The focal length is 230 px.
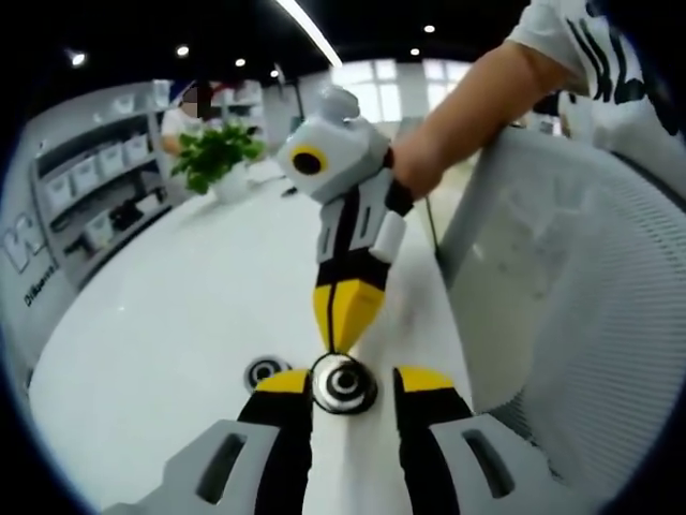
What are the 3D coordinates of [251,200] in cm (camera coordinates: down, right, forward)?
(-21.0, -32.1, 68.3)

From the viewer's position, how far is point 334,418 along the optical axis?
141 millimetres

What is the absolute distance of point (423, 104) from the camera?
12.027 ft

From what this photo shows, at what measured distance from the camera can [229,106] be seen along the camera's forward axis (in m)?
2.548

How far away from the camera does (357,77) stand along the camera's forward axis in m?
3.549

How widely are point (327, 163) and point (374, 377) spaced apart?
17.0 centimetres

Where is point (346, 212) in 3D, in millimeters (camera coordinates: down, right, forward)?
(-43, -2, 189)

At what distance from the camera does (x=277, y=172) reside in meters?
1.009

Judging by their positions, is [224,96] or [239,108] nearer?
[224,96]

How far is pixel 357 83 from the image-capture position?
11.878ft

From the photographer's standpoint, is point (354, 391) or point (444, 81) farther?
point (444, 81)

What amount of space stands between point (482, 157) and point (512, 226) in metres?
0.093

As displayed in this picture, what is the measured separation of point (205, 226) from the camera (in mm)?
556

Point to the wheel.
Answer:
(343, 384)

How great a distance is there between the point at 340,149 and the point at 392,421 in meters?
0.198

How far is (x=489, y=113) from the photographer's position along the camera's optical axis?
6.58 inches

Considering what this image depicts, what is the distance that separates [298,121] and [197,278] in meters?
1.881

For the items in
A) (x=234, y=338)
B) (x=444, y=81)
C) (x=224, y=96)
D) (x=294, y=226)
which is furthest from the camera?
(x=444, y=81)
